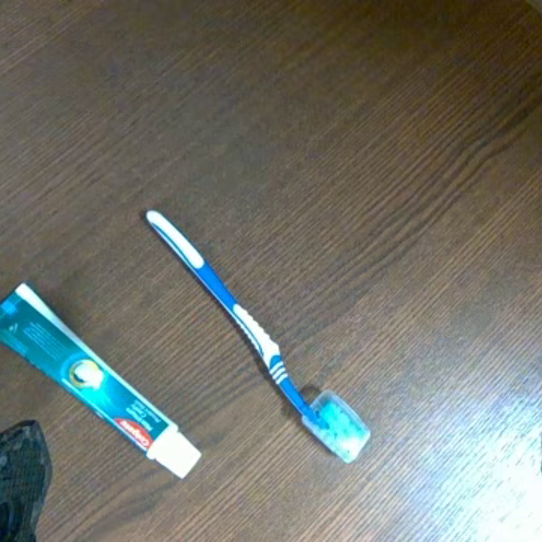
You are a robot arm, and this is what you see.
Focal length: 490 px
In the camera view, does sliding the blue-and-white toothbrush at pixel 331,420 toward the toothpaste at pixel 23,322 mean moving it left or right? Left.
If the blue-and-white toothbrush at pixel 331,420 were nudged slightly leftward in the image, would it get farther sideways from the toothpaste at pixel 23,322? No.
